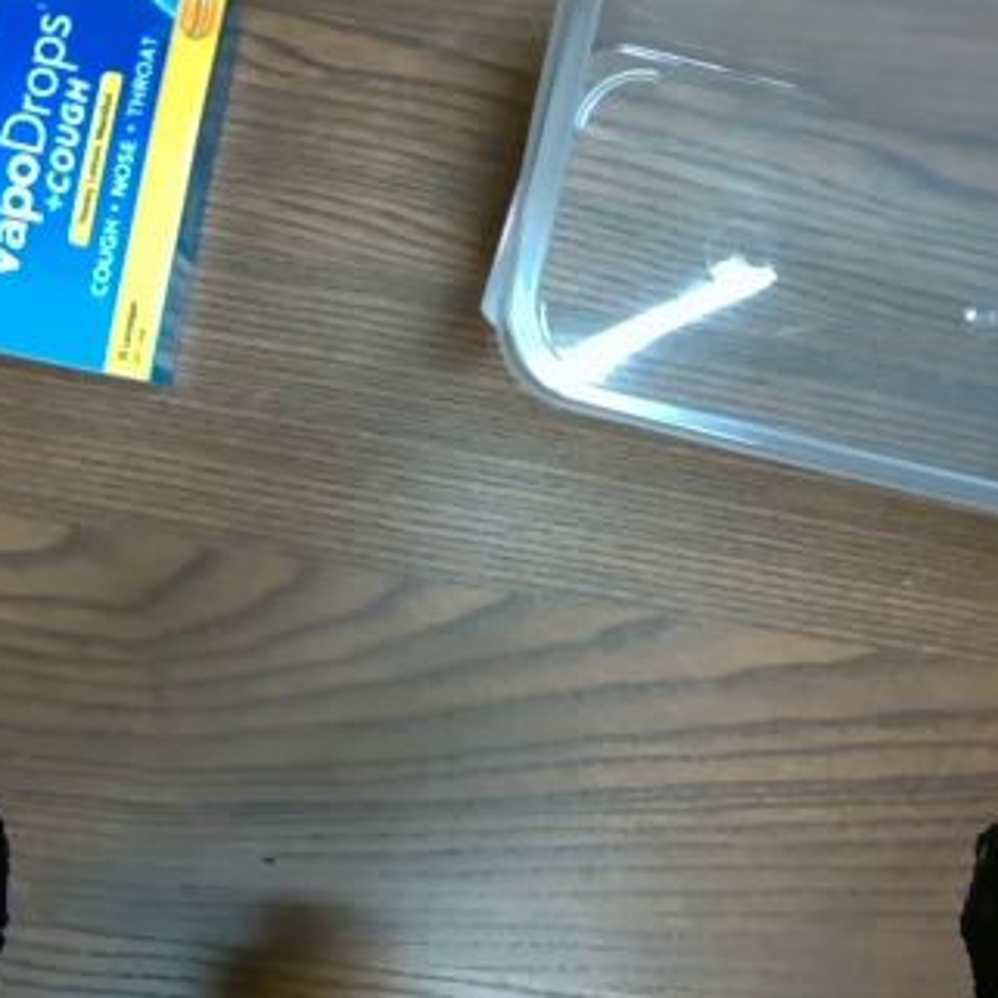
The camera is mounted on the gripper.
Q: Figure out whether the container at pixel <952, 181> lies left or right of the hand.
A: Confirmed: right.
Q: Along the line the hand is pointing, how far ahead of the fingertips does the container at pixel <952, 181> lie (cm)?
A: 26.5 centimetres.
